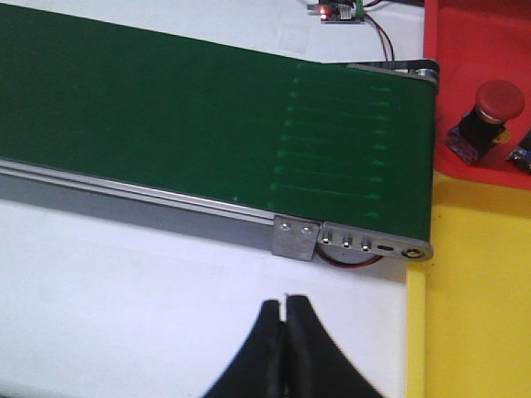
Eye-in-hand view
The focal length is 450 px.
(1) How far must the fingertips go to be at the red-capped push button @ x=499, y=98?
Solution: 0.323 meters.
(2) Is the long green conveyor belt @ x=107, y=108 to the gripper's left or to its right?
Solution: Left.
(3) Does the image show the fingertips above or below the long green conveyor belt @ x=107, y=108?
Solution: Below.
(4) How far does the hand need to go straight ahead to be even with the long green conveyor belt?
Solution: 0.257 meters.
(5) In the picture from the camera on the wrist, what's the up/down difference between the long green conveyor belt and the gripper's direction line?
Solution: Up 0.021 meters.
